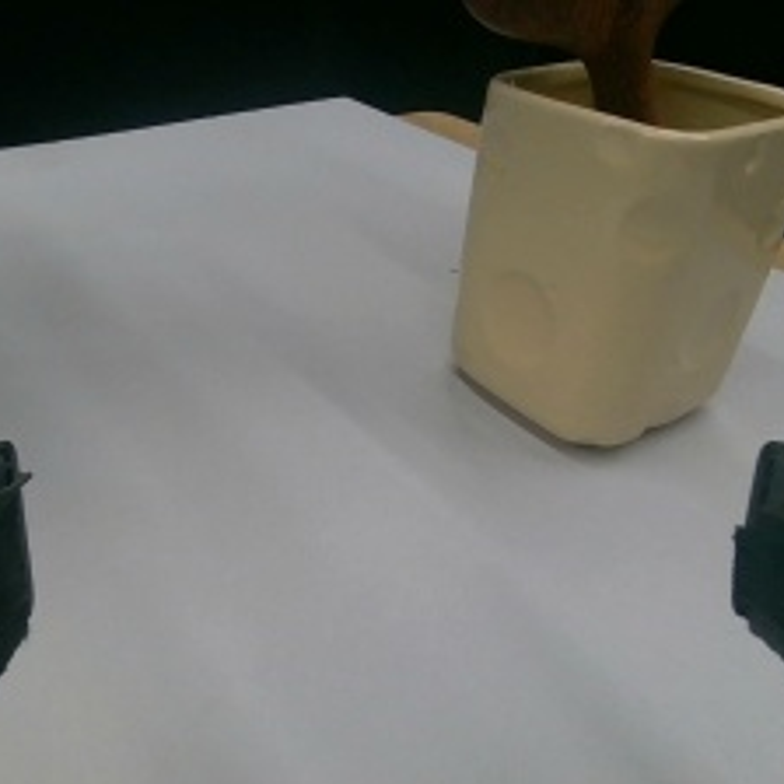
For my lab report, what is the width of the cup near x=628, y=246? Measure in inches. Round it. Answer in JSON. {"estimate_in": 4}
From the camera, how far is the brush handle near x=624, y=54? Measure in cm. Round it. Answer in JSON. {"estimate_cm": 23}
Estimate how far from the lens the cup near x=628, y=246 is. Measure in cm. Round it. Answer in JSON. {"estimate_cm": 21}
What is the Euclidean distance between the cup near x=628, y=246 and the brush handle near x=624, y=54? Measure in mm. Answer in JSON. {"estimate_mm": 66}
